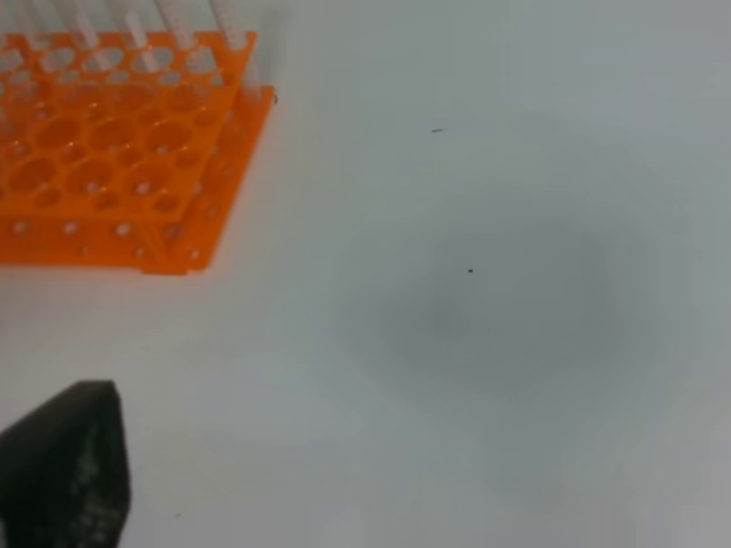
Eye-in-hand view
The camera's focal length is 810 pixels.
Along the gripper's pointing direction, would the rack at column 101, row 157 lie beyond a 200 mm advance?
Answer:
Yes.
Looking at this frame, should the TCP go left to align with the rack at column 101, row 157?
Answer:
Yes.
